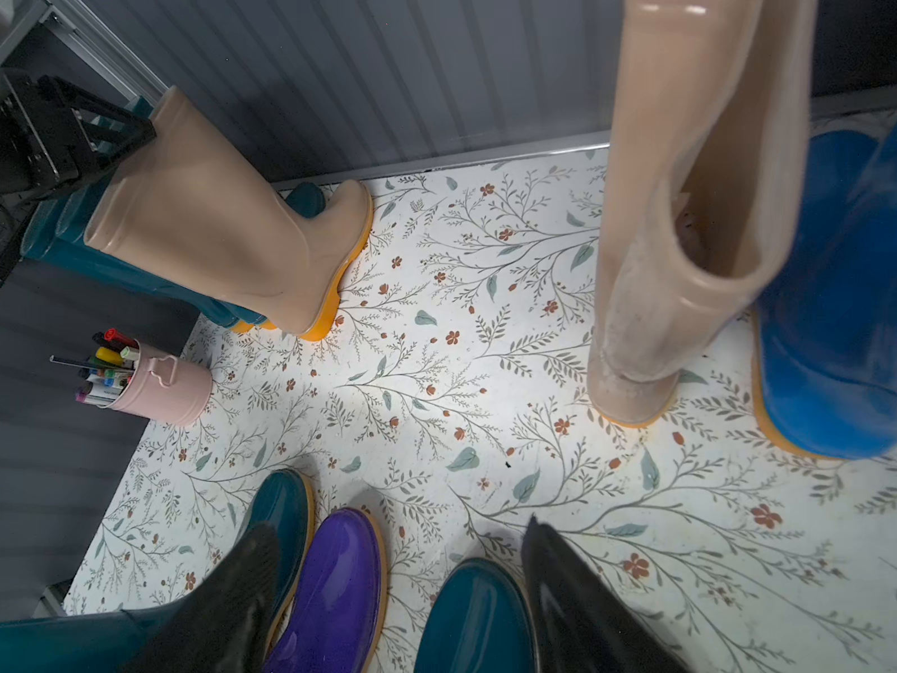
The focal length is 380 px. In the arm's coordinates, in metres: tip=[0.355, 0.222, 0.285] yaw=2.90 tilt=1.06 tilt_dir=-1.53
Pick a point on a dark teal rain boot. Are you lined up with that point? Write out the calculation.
Dark teal rain boot: pixel (476, 636)
Spot straight below the gripper: (556, 562)
Error right in the picture ~ -0.056 m
Error up in the picture ~ -0.043 m
Picture right, in the arm's axes = (cos(yaw), sin(yaw)) = (cos(2.90), sin(2.90)) = (-0.971, 0.239)
Picture up, in the arm's axes = (-sin(yaw), cos(yaw)) = (-0.239, -0.971)
Move = error right * picture right + error up * picture up = -0.056 * (-0.971, 0.239) + (-0.043) * (-0.239, -0.971) = (0.065, 0.028) m
New position = tip + move = (0.355, 0.222) + (0.065, 0.028) = (0.420, 0.250) m
Distance to move = sqrt(0.065**2 + 0.028**2) = 0.071 m
Lined up (within 0.02 m)? 0.071 >= 0.02, so no
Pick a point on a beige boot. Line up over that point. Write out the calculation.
Beige boot: pixel (192, 218)
Spot straight below the gripper: (556, 562)
Error right in the picture ~ -0.259 m
Error up in the picture ~ 0.269 m
Picture right, in the arm's axes = (cos(yaw), sin(yaw)) = (cos(2.90), sin(2.90)) = (-0.971, 0.239)
Picture up, in the arm's axes = (-sin(yaw), cos(yaw)) = (-0.239, -0.971)
Move = error right * picture right + error up * picture up = -0.259 * (-0.971, 0.239) + 0.269 * (-0.239, -0.971) = (0.187, -0.323) m
New position = tip + move = (0.355, 0.222) + (0.187, -0.323) = (0.542, -0.101) m
Distance to move = sqrt(0.187**2 + (-0.323)**2) = 0.373 m
Lined up to begin with (within 0.02 m)? 0.373 >= 0.02, so no
